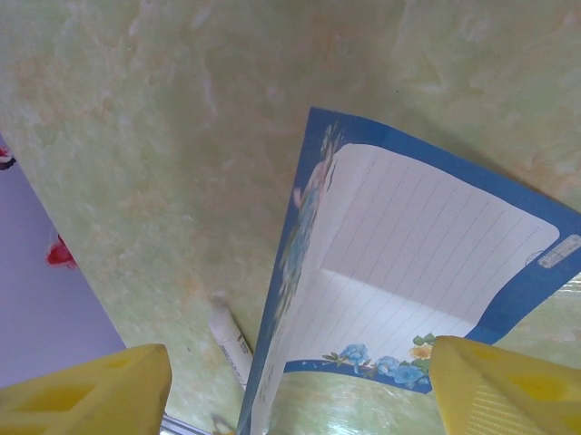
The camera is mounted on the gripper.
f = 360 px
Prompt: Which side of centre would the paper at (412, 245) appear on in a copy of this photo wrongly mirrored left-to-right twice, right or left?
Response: Right.

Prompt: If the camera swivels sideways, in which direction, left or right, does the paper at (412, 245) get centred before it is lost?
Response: Right.

